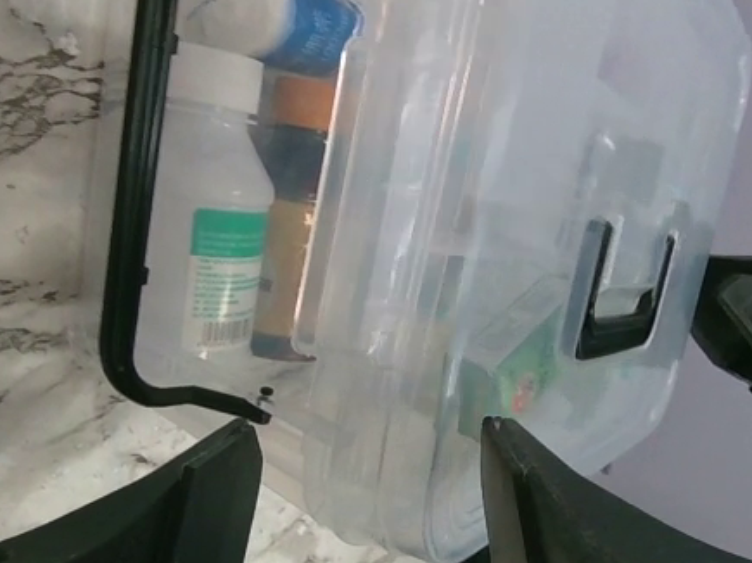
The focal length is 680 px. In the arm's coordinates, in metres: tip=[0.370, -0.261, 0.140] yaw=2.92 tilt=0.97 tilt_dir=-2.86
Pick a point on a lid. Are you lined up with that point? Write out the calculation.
Lid: pixel (208, 75)
Where the gripper would land if lowered straight down: (367, 431)
Gap right in the image ~ 0.036 m (as if seen from straight overhead; perspective puts the point's pixel left of the landing spot)
Gap up in the image ~ 0.067 m
Image right, in the arm's axes = (cos(yaw), sin(yaw)) = (cos(2.92), sin(2.92)) = (-0.976, 0.220)
Image up, in the arm's axes = (-sin(yaw), cos(yaw)) = (-0.220, -0.976)
Move = gap right * image right + gap up * image up = 0.036 * (-0.976, 0.220) + 0.067 * (-0.220, -0.976) = (-0.050, -0.057) m
Target = tip + move = (0.370, -0.261) + (-0.050, -0.057) = (0.320, -0.318) m
Distance to move = sqrt((-0.050)**2 + (-0.057)**2) = 0.076 m
Lined up (within 0.02 m)? 0.076 >= 0.02, so no
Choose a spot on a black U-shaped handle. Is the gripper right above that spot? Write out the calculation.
Black U-shaped handle: pixel (604, 337)
Where the gripper would land if lowered straight down: (367, 431)
Gap right in the image ~ 0.121 m
Gap up in the image ~ -0.021 m (as if seen from straight overhead; perspective puts the point's pixel above the landing spot)
Image right, in the arm's axes = (cos(yaw), sin(yaw)) = (cos(2.92), sin(2.92)) = (-0.976, 0.220)
Image up, in the arm's axes = (-sin(yaw), cos(yaw)) = (-0.220, -0.976)
Move = gap right * image right + gap up * image up = 0.121 * (-0.976, 0.220) + (-0.021) * (-0.220, -0.976) = (-0.113, 0.047) m
Target = tip + move = (0.370, -0.261) + (-0.113, 0.047) = (0.257, -0.214) m
Distance to move = sqrt((-0.113)**2 + 0.047**2) = 0.122 m
Lined up (within 0.02 m)? 0.122 >= 0.02, so no
